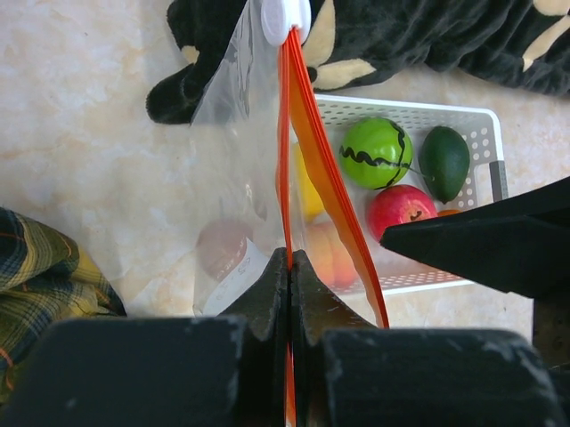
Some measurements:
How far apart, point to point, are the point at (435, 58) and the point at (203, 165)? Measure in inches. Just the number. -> 12.5
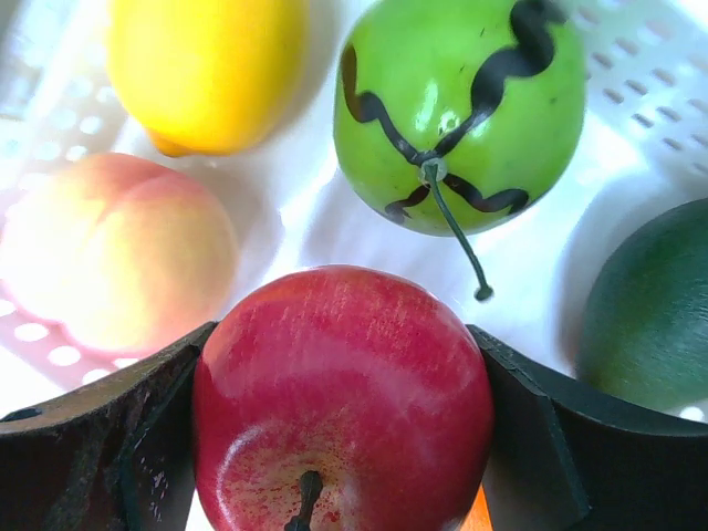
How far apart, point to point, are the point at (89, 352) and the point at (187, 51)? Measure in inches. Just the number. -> 4.4
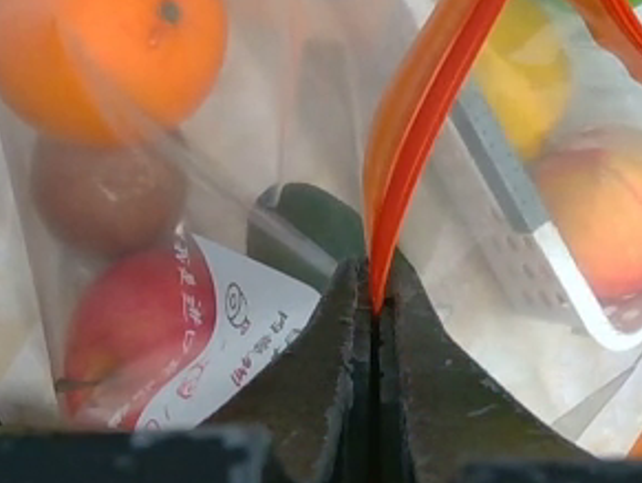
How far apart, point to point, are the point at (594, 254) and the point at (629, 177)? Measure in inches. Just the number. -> 1.4
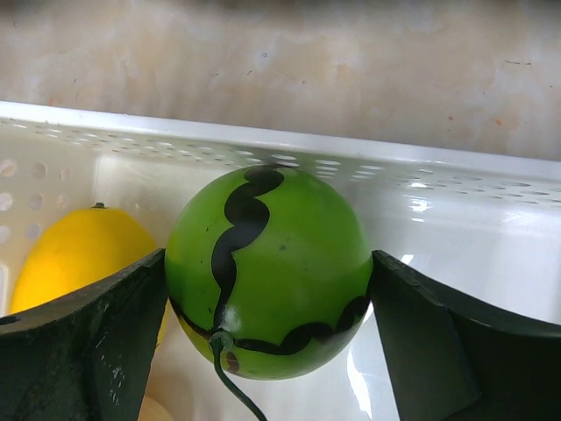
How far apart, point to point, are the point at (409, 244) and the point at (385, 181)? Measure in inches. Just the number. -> 1.5
